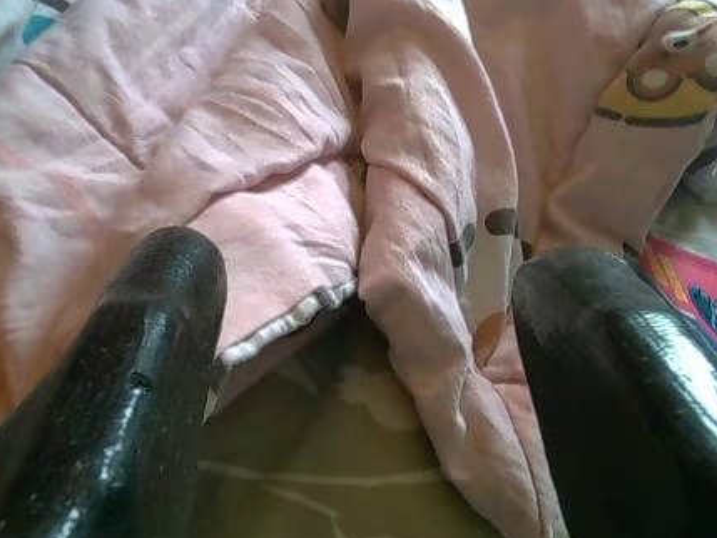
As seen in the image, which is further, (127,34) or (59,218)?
(127,34)

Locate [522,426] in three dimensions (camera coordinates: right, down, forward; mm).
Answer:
(60, 58, 254)

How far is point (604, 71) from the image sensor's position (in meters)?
0.30

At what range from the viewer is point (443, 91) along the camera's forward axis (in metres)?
0.29

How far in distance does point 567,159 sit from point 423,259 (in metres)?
0.10

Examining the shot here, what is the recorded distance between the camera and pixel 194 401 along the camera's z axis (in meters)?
0.08

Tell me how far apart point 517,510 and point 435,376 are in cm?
5.3

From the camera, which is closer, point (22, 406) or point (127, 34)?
point (22, 406)

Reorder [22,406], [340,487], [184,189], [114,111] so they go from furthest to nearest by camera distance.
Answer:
1. [114,111]
2. [340,487]
3. [184,189]
4. [22,406]

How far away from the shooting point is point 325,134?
0.886 feet

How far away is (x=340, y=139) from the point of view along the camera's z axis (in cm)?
27.9

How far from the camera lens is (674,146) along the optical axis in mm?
289

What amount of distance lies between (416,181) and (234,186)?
2.87 inches

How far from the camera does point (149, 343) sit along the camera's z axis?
69 millimetres

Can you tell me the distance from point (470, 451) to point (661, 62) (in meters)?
0.18

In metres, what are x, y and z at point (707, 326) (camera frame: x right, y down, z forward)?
(0.169, 0.028, 0.335)

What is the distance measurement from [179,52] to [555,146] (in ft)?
0.62

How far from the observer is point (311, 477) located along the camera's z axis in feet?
0.83

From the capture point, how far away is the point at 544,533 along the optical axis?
0.782ft

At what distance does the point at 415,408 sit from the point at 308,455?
45 mm

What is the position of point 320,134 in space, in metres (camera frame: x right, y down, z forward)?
(-0.016, -0.054, 0.268)

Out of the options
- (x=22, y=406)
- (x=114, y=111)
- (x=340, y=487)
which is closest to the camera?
(x=22, y=406)

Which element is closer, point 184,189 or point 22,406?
point 22,406
